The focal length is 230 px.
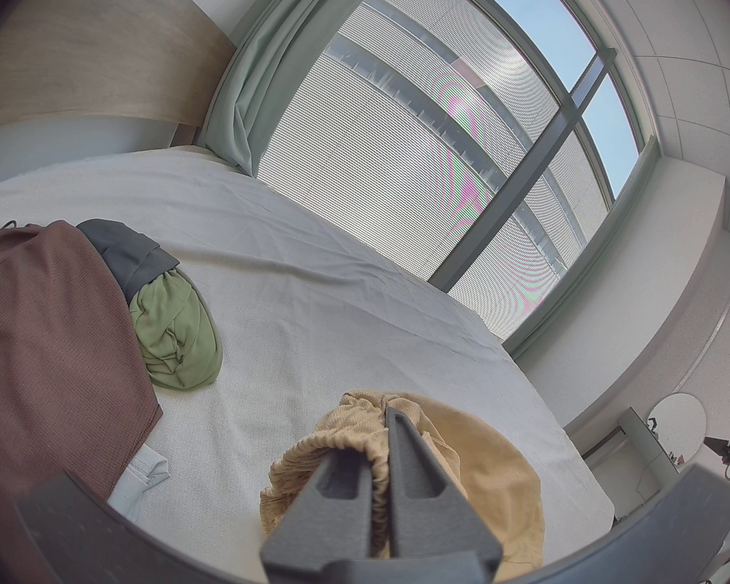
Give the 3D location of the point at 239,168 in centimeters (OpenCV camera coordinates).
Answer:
(-55.2, -53.6, 85.0)

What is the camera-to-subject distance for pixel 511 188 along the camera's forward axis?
1.196m

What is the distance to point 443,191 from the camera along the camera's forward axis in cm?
121.5

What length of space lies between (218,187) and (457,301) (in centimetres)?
143.5

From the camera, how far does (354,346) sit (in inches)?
16.30

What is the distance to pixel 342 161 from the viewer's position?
1028 mm

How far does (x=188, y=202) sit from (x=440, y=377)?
0.715m

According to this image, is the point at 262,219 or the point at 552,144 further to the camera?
the point at 552,144

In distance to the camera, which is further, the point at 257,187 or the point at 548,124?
the point at 548,124

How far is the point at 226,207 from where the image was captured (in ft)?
1.732

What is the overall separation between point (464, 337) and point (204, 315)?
894 mm

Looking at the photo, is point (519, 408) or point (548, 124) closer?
point (519, 408)

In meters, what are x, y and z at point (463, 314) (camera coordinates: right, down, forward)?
(0.568, 0.128, 1.245)

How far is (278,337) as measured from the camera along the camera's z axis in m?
0.321

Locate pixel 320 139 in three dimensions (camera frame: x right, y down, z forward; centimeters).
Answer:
(-21.4, -72.1, 95.1)

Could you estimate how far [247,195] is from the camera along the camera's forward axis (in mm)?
697

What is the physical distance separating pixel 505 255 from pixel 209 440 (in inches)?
67.20

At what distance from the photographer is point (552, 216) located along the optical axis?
4.244ft

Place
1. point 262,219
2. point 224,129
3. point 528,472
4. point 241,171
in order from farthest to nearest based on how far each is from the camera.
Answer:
1. point 241,171
2. point 224,129
3. point 262,219
4. point 528,472

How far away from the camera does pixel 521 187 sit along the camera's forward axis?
1.144 m

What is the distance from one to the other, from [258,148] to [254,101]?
20.7cm

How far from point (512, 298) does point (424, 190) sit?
112.1 centimetres

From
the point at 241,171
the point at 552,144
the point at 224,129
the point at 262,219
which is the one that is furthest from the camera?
the point at 552,144
